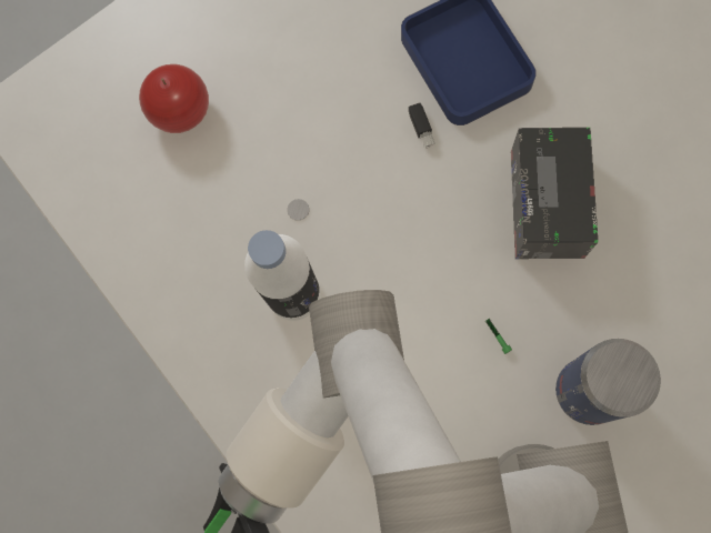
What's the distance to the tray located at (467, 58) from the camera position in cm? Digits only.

87.6

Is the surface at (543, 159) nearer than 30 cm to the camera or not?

no

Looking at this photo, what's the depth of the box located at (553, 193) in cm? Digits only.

76.9

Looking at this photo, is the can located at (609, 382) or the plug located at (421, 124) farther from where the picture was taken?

plug

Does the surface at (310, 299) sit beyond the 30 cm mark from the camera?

yes

